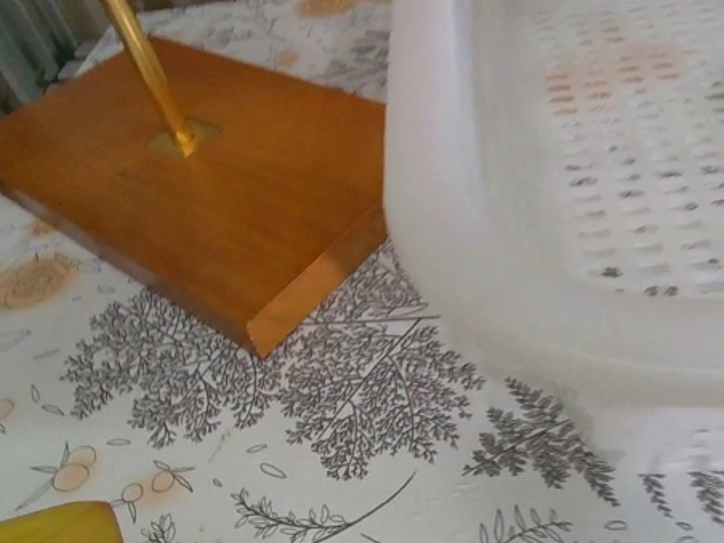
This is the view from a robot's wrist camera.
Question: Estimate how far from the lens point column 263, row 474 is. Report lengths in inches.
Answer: around 7.0 inches

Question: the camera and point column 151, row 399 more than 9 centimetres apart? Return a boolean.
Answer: true

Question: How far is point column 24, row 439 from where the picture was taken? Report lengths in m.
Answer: around 0.205 metres

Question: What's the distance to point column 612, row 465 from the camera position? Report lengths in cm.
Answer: around 15.9 centimetres

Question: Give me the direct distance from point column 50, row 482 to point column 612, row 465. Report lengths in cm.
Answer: around 16.3 centimetres

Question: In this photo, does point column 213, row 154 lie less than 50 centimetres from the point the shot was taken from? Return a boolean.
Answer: true

